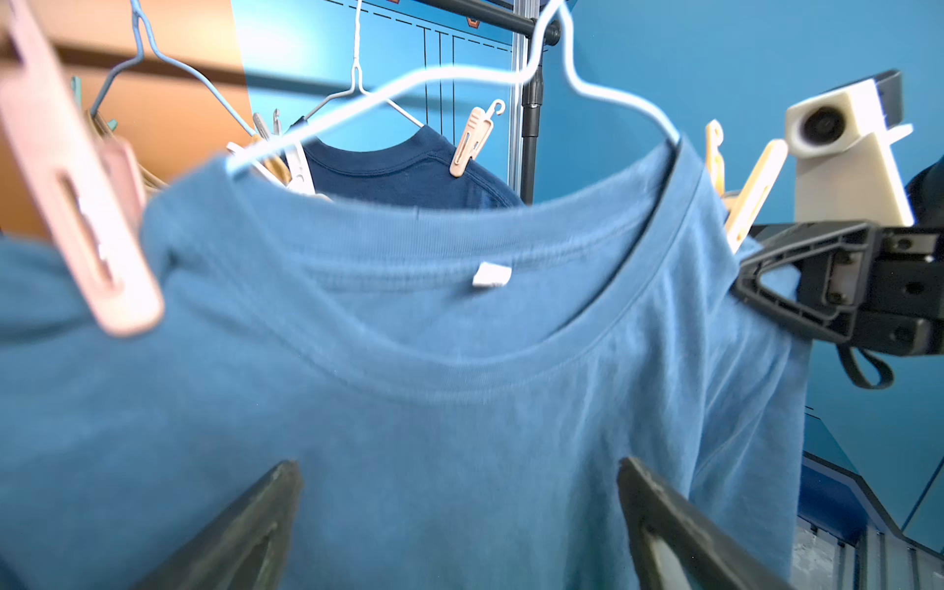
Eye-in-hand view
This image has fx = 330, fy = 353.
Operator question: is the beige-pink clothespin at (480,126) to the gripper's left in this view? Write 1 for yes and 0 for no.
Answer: 0
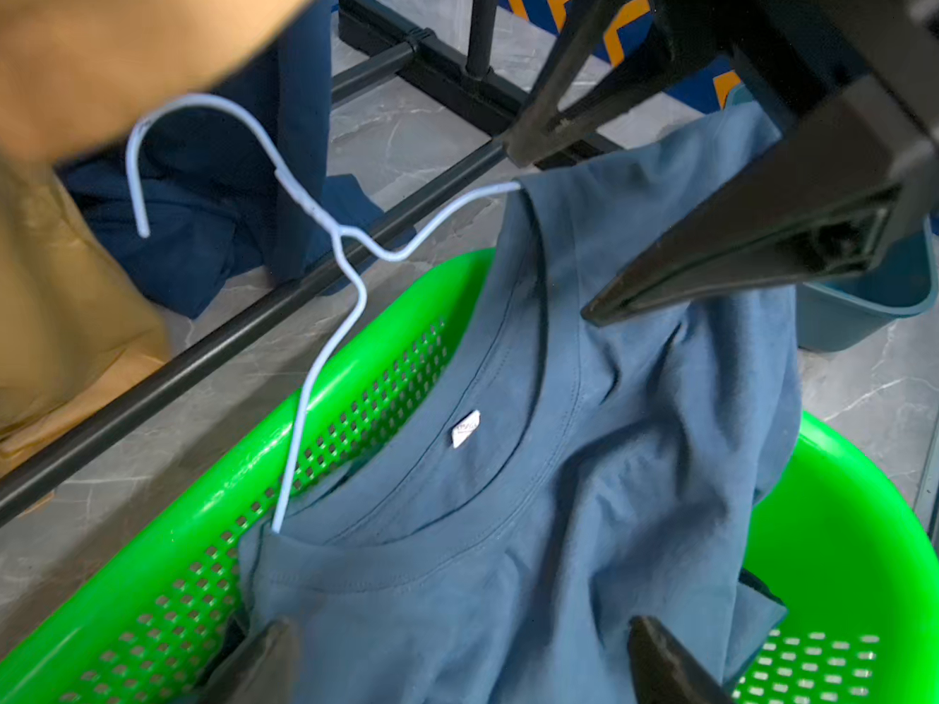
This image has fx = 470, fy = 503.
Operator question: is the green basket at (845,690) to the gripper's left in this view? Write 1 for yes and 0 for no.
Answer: 0
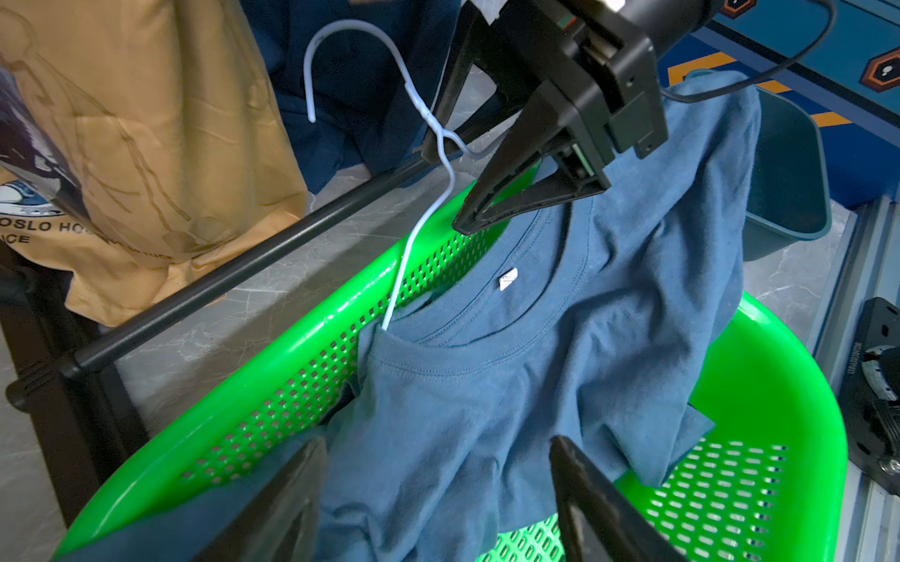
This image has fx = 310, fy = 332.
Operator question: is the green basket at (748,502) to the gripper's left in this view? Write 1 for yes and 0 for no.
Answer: 0
